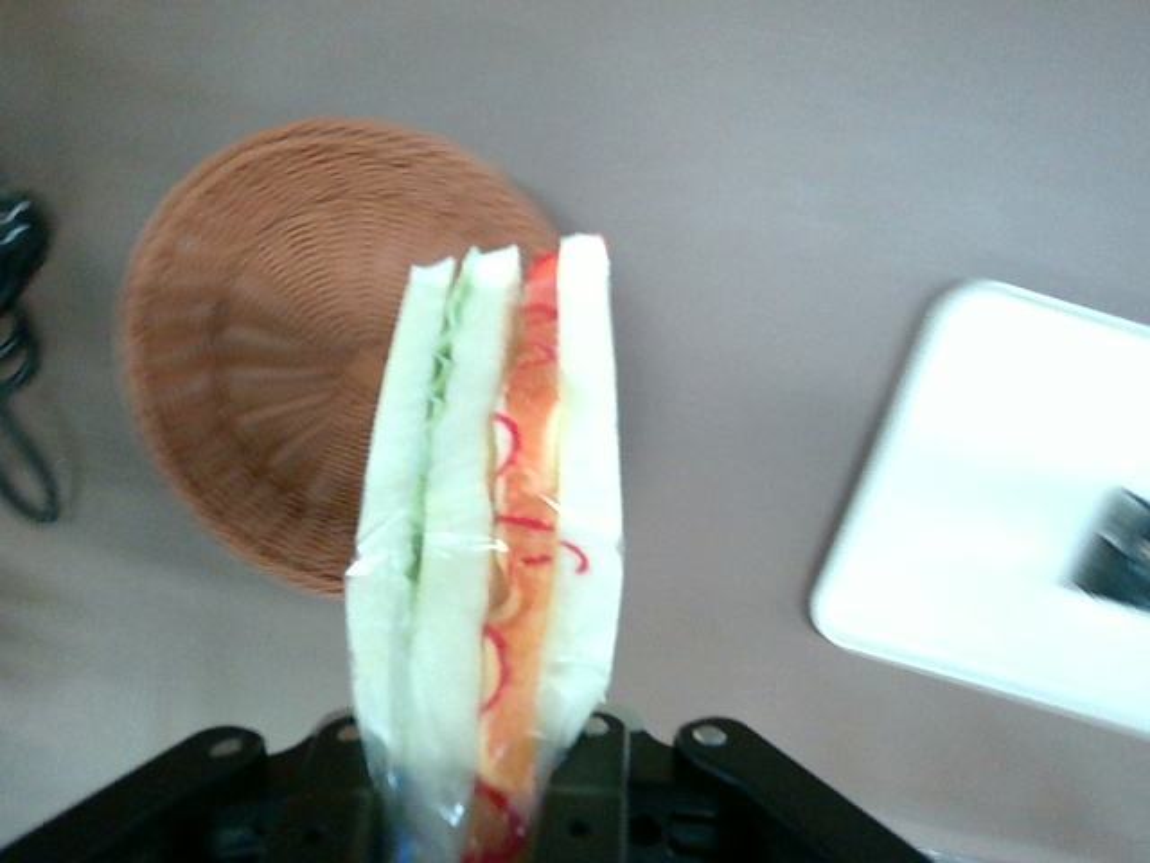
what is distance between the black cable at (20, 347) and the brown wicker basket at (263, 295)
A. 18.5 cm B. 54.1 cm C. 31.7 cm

A.

